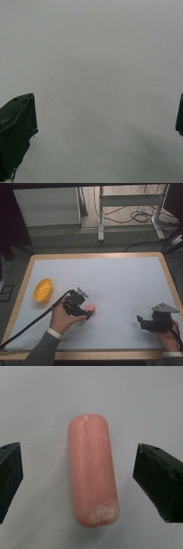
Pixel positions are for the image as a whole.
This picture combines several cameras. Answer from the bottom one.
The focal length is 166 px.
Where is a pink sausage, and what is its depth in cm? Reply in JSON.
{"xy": [92, 475], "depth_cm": 10.8}
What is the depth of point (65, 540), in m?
0.147
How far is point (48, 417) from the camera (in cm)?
17.5
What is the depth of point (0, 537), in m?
0.146
